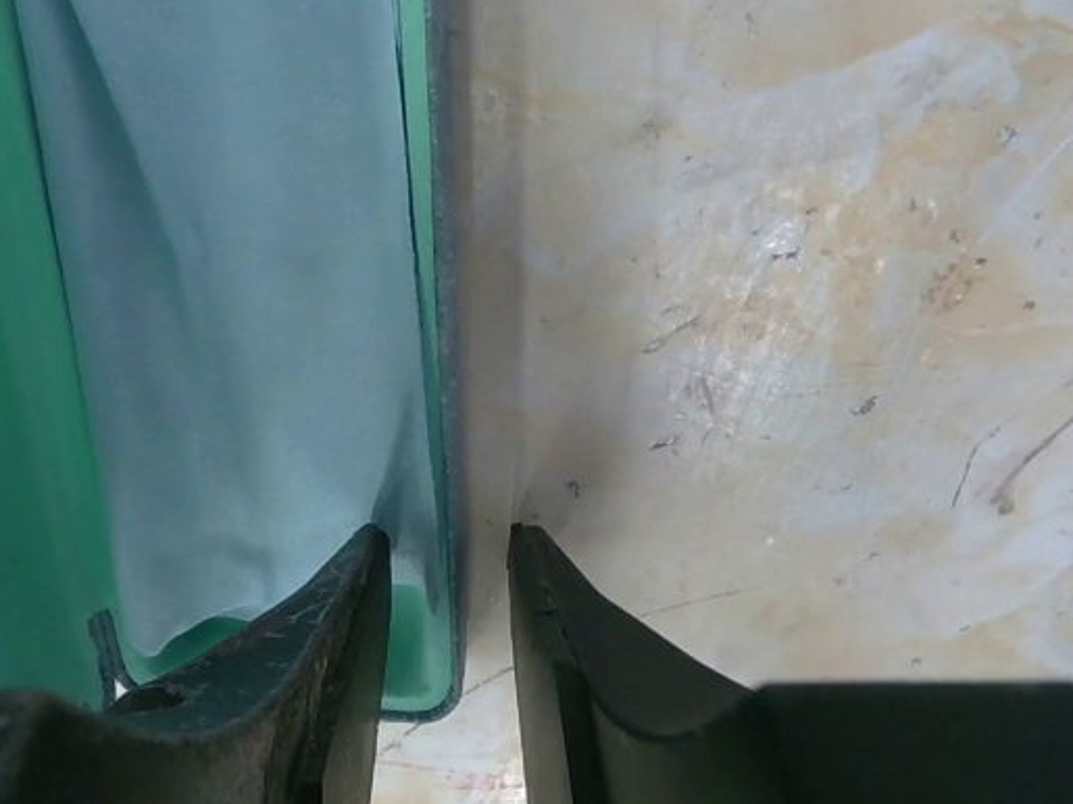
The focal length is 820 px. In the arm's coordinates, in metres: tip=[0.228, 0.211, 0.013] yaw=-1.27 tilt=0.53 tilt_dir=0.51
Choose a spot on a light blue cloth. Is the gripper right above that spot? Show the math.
Light blue cloth: at (215, 67)
Going straight down, the gripper lands at: (452, 540)
Gap right in the image ≈ -0.035 m
Gap up in the image ≈ 0.079 m
Image right, in the arm's axes = (cos(yaw), sin(yaw)) = (cos(-1.27), sin(-1.27)) = (0.296, -0.955)
Image up, in the arm's axes = (-sin(yaw), cos(yaw)) = (0.955, 0.296)
Move = gap right * image right + gap up * image up = -0.035 * (0.296, -0.955) + 0.079 * (0.955, 0.296) = (0.065, 0.057) m
New position = tip + move = (0.228, 0.211) + (0.065, 0.057) = (0.293, 0.268) m
Length of the move = sqrt(0.065^2 + 0.057^2) = 0.086 m
Lined up (within 0.02 m)? 0.086 >= 0.02, so no
